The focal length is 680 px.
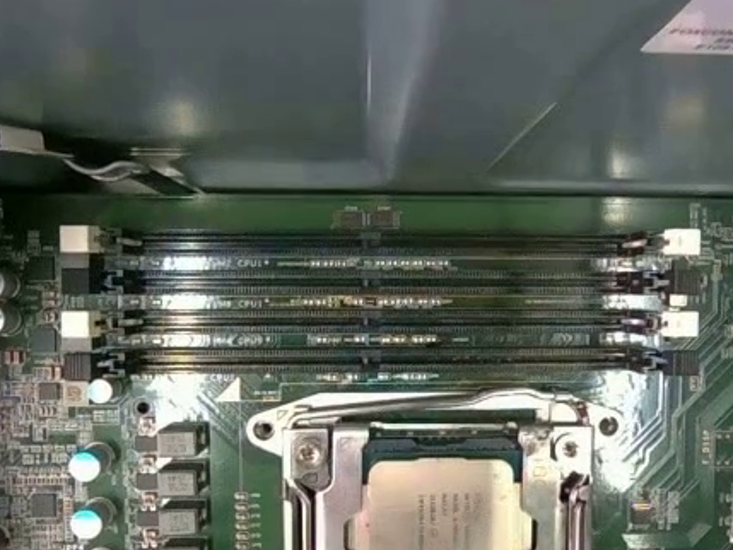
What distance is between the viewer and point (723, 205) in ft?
0.60

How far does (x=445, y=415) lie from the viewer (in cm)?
18.1

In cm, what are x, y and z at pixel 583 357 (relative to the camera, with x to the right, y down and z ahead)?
(6.0, 2.3, 18.1)

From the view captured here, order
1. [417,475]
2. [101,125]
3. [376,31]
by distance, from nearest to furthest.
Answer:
[376,31], [101,125], [417,475]

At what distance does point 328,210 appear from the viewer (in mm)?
184

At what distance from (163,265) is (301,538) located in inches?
3.21

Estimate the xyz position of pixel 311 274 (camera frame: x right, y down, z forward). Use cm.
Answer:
(-1.4, 0.0, 18.3)

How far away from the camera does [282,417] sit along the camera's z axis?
182mm

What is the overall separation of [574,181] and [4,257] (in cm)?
15.1

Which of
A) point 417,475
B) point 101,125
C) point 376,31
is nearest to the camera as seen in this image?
point 376,31

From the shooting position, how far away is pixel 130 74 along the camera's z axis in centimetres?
10.5

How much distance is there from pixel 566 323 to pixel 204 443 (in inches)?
4.08

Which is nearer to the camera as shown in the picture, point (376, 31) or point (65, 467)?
point (376, 31)

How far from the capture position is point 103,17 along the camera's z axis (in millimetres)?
85

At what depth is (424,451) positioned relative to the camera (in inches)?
6.94

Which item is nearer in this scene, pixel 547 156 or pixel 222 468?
pixel 547 156

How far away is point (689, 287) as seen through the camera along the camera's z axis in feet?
0.54

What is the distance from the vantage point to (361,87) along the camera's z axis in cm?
10.4

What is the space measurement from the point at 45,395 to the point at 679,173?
17.2 centimetres

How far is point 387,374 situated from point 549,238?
2.27 inches

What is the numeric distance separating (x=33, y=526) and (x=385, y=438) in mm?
98

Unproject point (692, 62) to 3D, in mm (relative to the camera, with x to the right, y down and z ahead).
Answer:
(41, -27, 85)

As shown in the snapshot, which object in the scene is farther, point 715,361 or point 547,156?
point 715,361
